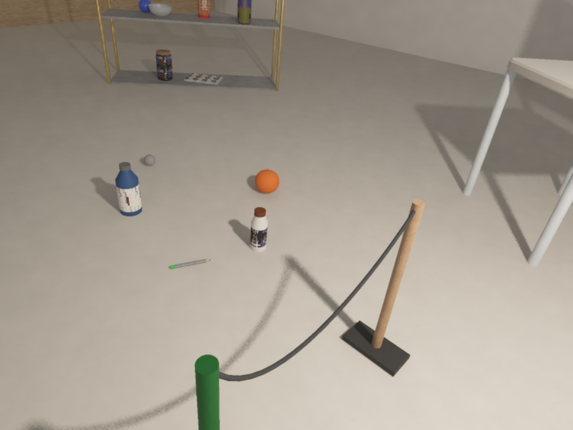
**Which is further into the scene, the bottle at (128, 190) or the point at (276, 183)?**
point at (276, 183)

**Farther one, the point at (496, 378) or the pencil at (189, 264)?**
pencil at (189, 264)

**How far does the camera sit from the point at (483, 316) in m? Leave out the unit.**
0.981

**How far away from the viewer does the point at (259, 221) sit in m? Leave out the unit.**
1.064

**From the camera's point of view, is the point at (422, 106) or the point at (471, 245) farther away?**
point at (422, 106)

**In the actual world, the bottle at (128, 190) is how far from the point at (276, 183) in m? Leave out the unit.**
0.447

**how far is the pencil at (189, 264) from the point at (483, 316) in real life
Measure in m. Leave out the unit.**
0.715

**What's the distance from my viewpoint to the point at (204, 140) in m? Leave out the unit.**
1.676

